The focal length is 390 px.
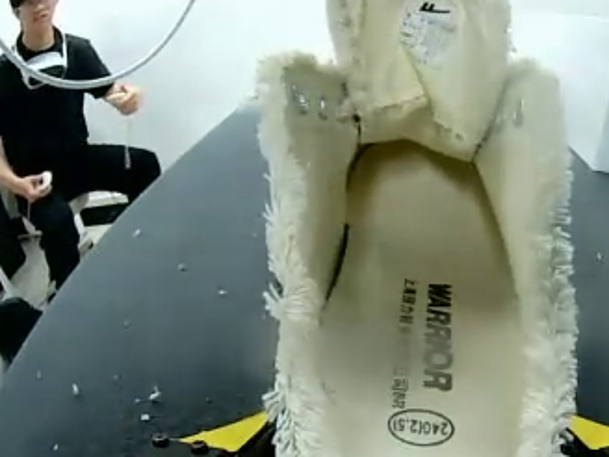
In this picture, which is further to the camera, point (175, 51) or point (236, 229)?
point (175, 51)

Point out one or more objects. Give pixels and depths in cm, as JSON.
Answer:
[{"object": "tongue", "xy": [418, 25], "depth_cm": 13.5}]

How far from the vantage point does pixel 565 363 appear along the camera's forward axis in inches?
2.83

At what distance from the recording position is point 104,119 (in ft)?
5.29

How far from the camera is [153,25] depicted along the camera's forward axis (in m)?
1.43

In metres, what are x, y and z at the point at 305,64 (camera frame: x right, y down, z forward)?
(-0.002, -0.054, 0.123)

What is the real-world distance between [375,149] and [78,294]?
180mm

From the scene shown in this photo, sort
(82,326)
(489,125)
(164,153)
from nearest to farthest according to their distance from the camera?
(489,125)
(82,326)
(164,153)

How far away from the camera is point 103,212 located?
1.87 metres

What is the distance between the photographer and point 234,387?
134 millimetres

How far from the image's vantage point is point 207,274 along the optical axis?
197mm

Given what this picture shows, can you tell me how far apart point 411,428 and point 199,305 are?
118mm

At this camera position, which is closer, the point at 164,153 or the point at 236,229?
the point at 236,229

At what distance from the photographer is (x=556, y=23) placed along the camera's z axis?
0.35 metres

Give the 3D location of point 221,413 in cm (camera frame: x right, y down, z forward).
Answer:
(-3.2, 6.2, 12.5)

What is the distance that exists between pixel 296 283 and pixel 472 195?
81mm

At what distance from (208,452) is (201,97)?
167.9 centimetres

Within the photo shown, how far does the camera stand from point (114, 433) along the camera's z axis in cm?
12.1
